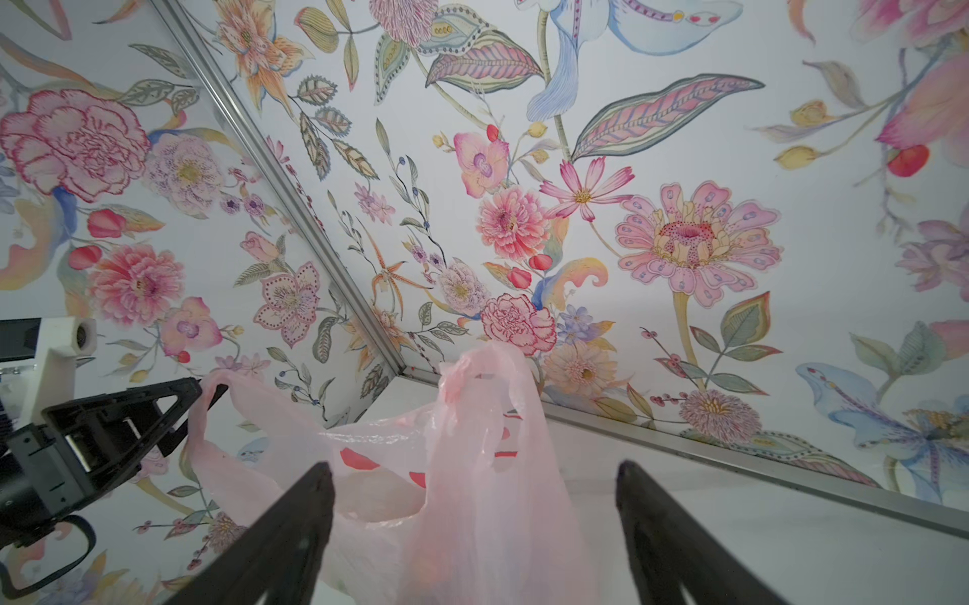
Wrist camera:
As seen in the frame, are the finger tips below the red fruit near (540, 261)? Yes.
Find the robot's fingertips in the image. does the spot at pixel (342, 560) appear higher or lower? In the image, the spot at pixel (342, 560) appears lower than the robot's fingertips.
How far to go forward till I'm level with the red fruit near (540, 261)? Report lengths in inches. About 15.6 inches, forward only.
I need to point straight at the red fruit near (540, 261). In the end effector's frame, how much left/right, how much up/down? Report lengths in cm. You'd move 10.6 centimeters right and 10.5 centimeters down.
